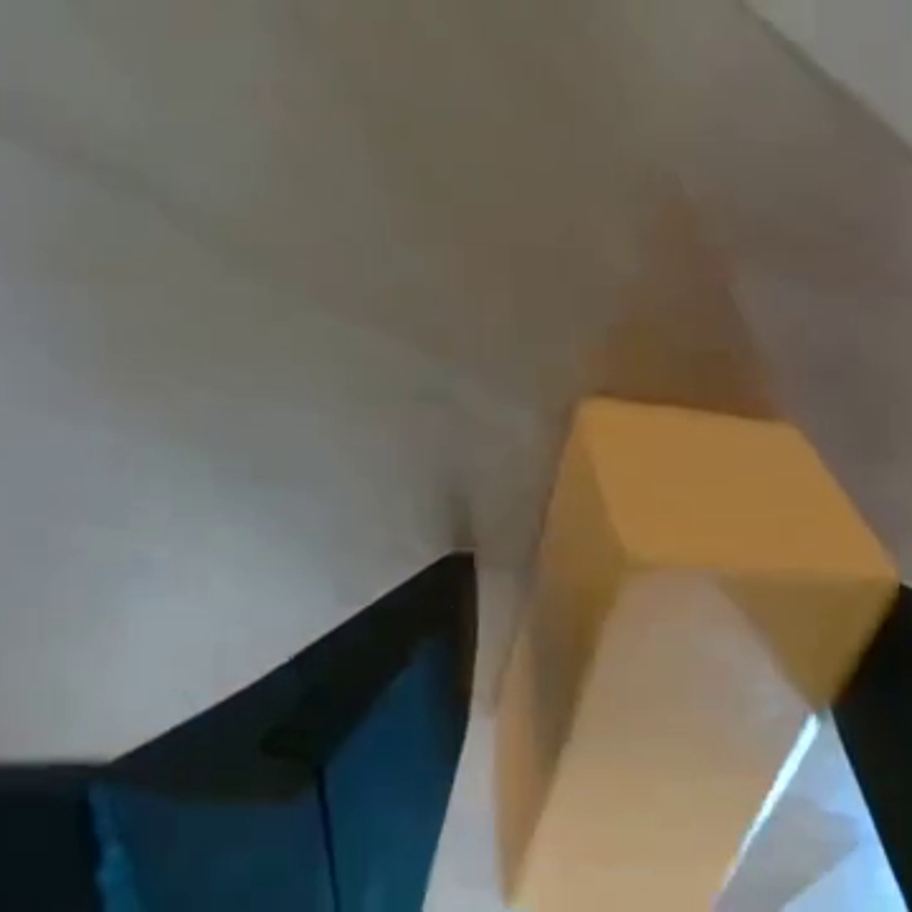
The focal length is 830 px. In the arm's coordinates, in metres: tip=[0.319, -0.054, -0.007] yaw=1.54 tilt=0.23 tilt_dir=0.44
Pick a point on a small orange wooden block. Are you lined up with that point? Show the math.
Small orange wooden block: pixel (690, 609)
Going straight down, the gripper lands at: (649, 593)
Gap right in the picture ≈ -0.001 m
Gap up in the picture ≈ 0.018 m
Picture right, in the arm's axes = (cos(yaw), sin(yaw)) = (cos(1.54), sin(1.54)) = (0.031, 1.000)
Picture up, in the arm's axes = (-sin(yaw), cos(yaw)) = (-1.000, 0.031)
Move = gap right · picture right + gap up · picture up = -0.001 · (0.031, 1.000) + 0.018 · (-1.000, 0.031) = (-0.018, 0.000) m
New position = tip + move = (0.319, -0.054) + (-0.018, 0.000) = (0.301, -0.054) m
Length of the move = √((-0.018)² + 0.000²) = 0.018 m
Lined up (within 0.02 m)? 0.018 < 0.02, so yes
